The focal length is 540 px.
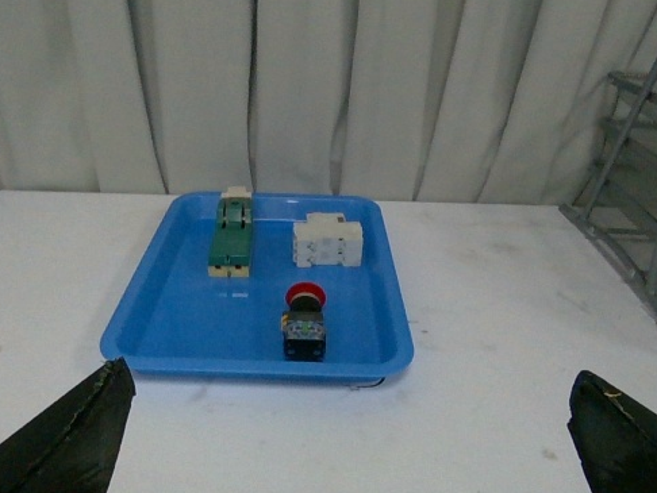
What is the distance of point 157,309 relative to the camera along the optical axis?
20.65 inches

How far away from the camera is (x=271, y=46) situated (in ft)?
2.095

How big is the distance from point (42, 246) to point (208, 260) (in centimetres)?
22.0

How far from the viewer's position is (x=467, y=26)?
2.065ft

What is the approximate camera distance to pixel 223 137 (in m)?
0.703

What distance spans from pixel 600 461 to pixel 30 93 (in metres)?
0.750

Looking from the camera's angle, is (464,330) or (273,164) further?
(273,164)

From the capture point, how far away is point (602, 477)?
0.092m

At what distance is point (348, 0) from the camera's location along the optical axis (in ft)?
2.040

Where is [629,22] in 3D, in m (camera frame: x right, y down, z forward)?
(0.342, -0.256, 0.636)

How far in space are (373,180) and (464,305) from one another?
246 millimetres

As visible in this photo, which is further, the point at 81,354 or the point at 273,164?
the point at 273,164

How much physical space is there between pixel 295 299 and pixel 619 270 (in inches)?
15.23

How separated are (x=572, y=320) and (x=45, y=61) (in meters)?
0.671

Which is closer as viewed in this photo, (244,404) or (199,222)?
(244,404)

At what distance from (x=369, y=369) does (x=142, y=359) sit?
182mm

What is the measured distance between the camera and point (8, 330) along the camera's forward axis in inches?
19.26

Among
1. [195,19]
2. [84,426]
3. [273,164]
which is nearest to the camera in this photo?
[84,426]

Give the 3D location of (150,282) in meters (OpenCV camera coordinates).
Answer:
(-0.176, 0.036, 0.525)

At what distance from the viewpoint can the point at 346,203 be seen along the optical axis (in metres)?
0.683

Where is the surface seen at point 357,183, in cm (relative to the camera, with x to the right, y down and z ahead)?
(3.9, -8.6, 74.1)

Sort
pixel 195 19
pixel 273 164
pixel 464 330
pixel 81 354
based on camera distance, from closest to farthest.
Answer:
pixel 81 354
pixel 464 330
pixel 195 19
pixel 273 164

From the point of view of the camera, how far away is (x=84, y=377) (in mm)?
444
